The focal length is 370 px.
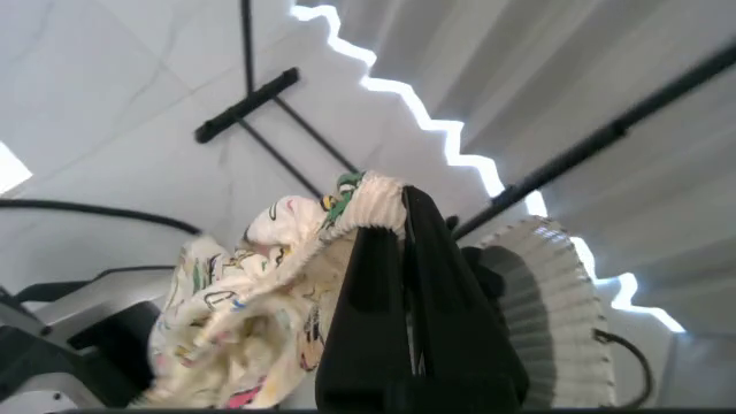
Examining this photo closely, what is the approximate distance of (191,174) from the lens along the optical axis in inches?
41.54

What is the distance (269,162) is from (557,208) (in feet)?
2.940

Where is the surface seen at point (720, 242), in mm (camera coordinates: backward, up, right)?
(-869, -86, 848)

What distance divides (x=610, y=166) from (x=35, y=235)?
1.463 metres

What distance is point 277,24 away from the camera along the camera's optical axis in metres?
1.299

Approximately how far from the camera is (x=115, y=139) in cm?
102.8

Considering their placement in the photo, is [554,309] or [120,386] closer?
[120,386]

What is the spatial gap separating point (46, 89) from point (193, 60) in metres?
0.402

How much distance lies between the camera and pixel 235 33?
4.093 ft

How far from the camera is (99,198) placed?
96.2cm

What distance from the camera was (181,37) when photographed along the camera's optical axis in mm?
1199

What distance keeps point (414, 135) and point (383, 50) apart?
0.293m

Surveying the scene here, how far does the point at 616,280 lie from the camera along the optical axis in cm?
113.1

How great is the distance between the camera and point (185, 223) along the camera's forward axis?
100.2 centimetres

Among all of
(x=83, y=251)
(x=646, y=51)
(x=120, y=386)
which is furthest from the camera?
(x=83, y=251)

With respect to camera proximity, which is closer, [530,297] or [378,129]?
[530,297]

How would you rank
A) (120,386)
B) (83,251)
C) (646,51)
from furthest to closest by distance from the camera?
(83,251) > (646,51) > (120,386)

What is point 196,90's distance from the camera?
1149 millimetres

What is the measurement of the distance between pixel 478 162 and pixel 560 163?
660 mm

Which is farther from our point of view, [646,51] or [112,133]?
[112,133]

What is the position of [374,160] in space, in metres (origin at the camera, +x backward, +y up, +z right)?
(-1.215, 0.150, 0.030)

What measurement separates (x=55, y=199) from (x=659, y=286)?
67.47 inches

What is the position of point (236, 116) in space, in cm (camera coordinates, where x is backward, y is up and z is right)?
(-112.9, 27.3, -39.3)
